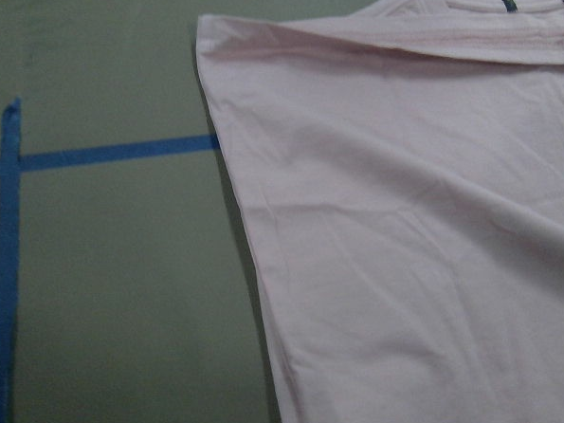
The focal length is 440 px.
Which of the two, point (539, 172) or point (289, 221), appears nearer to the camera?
point (289, 221)

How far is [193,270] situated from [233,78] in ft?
0.386

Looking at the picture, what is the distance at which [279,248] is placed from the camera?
0.228 m

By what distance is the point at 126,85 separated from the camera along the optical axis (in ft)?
0.843

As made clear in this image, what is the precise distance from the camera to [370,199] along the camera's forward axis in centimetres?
24.3

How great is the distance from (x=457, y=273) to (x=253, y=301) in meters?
0.108

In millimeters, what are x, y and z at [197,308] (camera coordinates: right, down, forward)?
(-41, 48, 216)

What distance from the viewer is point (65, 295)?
0.696 feet

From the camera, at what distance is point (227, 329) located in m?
0.213

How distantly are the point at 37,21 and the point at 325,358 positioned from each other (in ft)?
0.838

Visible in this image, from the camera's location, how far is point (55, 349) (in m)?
0.203

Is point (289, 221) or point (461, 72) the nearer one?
point (289, 221)

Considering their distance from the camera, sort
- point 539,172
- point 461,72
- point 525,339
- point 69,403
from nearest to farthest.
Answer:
1. point 69,403
2. point 525,339
3. point 539,172
4. point 461,72

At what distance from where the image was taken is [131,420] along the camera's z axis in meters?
0.196

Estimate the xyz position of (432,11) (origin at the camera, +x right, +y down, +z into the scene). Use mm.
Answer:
(102, -135, 298)

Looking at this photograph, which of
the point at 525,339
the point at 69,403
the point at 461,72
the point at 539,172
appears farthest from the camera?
the point at 461,72

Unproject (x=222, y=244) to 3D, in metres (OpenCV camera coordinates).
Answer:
(-0.031, 0.017, 0.228)

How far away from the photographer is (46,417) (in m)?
0.193

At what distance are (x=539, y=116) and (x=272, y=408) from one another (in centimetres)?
23.5

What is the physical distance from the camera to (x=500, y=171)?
25.7 cm

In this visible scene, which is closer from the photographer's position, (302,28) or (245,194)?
(245,194)

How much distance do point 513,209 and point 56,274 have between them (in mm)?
244

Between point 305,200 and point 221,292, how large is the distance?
0.066 metres
